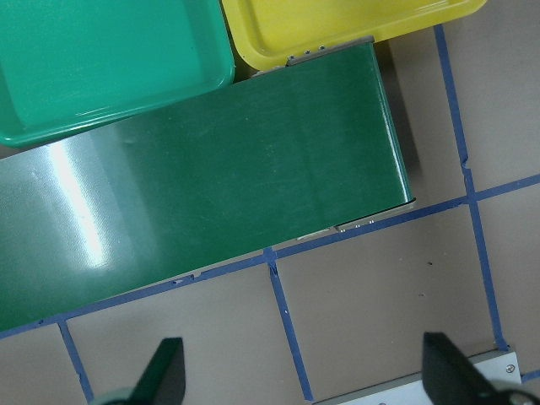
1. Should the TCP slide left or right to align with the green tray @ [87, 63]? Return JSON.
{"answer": "left"}
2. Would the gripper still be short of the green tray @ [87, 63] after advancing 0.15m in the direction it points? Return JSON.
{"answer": true}
